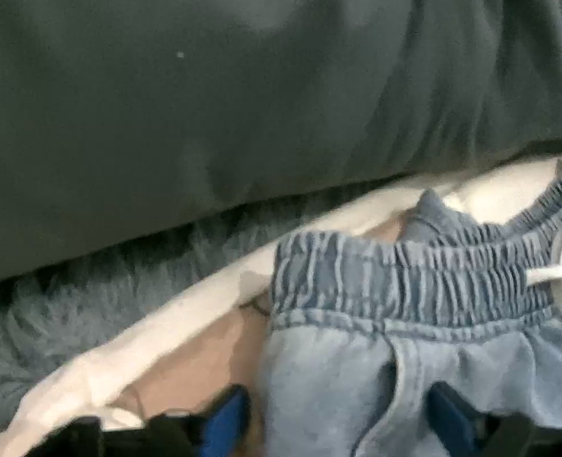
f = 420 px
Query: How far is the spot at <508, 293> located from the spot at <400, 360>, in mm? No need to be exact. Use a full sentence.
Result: The distance separating the spot at <508, 293> and the spot at <400, 360> is roughly 68 mm.
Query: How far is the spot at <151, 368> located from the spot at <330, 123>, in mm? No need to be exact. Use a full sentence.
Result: The distance separating the spot at <151, 368> and the spot at <330, 123> is roughly 108 mm.
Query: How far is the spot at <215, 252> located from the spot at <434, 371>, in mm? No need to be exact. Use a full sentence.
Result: The distance separating the spot at <215, 252> and the spot at <434, 371> is roughly 100 mm.
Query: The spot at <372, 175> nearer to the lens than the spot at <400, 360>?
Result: no
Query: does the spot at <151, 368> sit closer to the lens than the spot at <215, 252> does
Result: yes
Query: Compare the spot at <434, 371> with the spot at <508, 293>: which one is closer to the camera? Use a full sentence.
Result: Between the spot at <434, 371> and the spot at <508, 293>, the one that comes first in depth is the spot at <434, 371>.
